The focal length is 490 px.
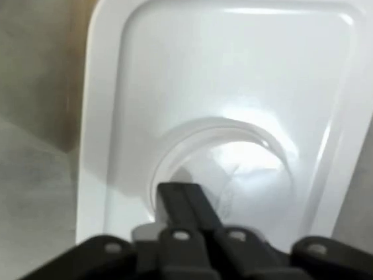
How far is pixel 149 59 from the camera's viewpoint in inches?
6.54

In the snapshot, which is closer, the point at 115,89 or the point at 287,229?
the point at 115,89

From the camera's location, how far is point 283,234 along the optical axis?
205 mm

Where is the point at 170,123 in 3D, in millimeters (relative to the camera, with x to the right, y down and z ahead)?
(-6, -6, 179)

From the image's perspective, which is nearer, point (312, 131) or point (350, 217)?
point (312, 131)

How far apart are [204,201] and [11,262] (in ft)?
0.910

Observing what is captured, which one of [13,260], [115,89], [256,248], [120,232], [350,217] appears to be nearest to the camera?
[256,248]

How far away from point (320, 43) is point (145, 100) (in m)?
0.064

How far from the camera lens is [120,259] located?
112mm

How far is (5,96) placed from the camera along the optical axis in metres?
0.314

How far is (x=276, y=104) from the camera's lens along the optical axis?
0.617ft

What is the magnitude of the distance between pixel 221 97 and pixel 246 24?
0.026m

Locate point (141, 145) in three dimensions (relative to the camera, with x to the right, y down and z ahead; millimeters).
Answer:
(-17, 2, 179)

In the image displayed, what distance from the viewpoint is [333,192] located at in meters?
0.208

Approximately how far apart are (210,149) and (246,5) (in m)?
0.049

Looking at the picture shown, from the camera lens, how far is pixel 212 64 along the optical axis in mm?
173

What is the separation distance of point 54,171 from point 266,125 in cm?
20.4

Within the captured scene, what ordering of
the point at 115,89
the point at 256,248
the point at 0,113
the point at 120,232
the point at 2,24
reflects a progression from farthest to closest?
the point at 0,113 → the point at 2,24 → the point at 120,232 → the point at 115,89 → the point at 256,248

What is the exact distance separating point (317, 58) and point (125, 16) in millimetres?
72

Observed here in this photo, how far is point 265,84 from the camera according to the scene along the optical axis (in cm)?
18.3

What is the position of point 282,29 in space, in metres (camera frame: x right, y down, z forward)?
(0.031, -0.037, 0.175)

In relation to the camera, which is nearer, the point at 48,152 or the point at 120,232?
the point at 120,232

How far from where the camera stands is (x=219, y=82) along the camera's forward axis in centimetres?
17.8
